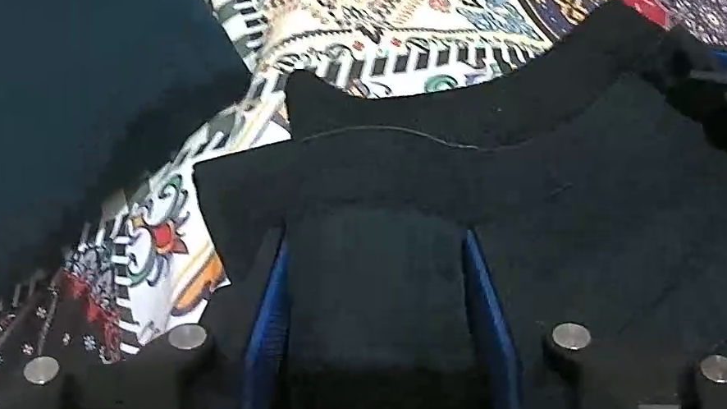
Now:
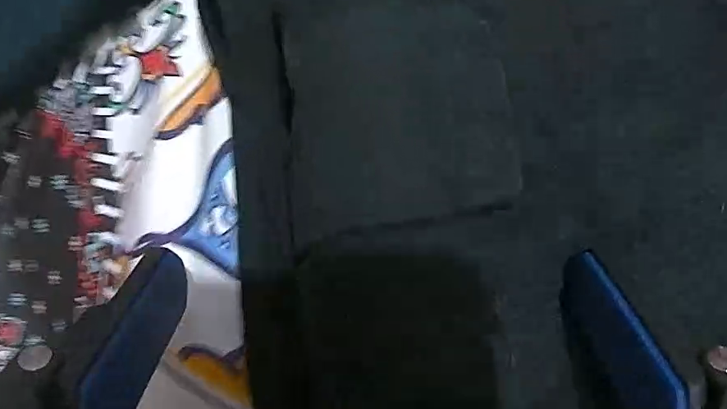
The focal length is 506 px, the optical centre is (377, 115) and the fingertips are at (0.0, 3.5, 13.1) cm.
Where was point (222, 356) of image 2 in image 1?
out of view
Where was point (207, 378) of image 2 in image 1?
out of view
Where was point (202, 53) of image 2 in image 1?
[204, 234]
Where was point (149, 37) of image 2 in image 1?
[158, 210]
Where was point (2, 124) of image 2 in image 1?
[31, 281]
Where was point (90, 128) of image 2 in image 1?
[113, 295]
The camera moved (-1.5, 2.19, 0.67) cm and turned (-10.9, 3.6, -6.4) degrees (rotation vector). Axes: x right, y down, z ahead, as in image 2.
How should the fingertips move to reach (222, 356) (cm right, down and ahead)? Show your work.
In image 1: out of view, so can't triangulate
Estimated depth ≈ 11.6 cm
Right of the camera ≈ -4.0 cm
Down from the camera ≈ 6.2 cm
Offset = (right, down, depth) - fingertips = (-4.0, 6.2, 11.6) - (0.0, 3.5, 13.1) = (-4.0, 2.7, -1.5) cm
Is that point where the fingertips would close? no
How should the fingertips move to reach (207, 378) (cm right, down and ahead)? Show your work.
In image 1: out of view, so can't triangulate
Estimated depth ≈ 11.4 cm
Right of the camera ≈ -4.5 cm
Down from the camera ≈ 6.9 cm
Offset = (right, down, depth) - fingertips = (-4.5, 6.9, 11.4) - (0.0, 3.5, 13.1) = (-4.5, 3.4, -1.7) cm
Is that point where the fingertips would close? no
